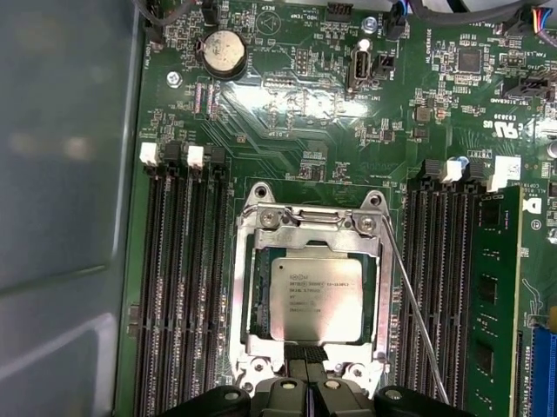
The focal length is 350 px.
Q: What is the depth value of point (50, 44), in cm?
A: 10.5
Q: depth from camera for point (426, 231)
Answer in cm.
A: 16.5
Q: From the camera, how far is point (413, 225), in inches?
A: 6.5
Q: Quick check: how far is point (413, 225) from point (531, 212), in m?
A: 0.062
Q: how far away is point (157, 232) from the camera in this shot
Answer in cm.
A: 16.3
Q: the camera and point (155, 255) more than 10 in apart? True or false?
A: False.
